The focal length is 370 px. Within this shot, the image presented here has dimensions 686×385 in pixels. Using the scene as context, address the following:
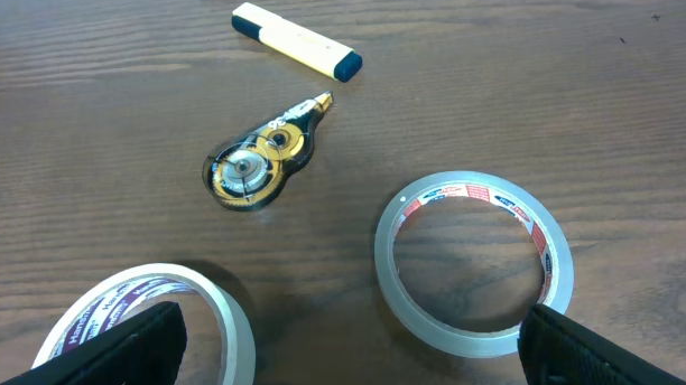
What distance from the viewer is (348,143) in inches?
9.10

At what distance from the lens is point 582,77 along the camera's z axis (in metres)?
0.240

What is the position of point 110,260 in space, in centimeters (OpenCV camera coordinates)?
(-13.2, 3.8, 20.6)

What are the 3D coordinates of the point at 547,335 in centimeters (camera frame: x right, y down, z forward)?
(4.6, 3.2, 8.1)

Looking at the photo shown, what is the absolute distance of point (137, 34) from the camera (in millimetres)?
312

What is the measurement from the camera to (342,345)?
172mm

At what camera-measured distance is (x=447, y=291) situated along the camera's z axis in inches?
7.06

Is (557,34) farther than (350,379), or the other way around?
(557,34)

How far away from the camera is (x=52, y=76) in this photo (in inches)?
11.56

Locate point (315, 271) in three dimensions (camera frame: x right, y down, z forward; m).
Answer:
(-0.014, 0.041, 0.191)

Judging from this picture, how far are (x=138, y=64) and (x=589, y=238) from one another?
0.334 m

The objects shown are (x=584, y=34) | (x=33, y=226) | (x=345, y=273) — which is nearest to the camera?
(x=345, y=273)

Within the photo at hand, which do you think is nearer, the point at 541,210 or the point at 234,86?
the point at 541,210

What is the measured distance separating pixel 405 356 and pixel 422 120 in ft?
0.466

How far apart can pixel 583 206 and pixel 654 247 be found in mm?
37

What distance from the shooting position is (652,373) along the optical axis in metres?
0.059

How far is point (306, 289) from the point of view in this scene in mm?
187

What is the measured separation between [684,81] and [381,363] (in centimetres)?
26.1

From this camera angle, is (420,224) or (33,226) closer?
(420,224)

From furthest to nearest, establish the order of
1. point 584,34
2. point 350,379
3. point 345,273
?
point 584,34
point 345,273
point 350,379

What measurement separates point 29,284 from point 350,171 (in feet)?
0.627

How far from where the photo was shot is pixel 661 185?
0.643 feet
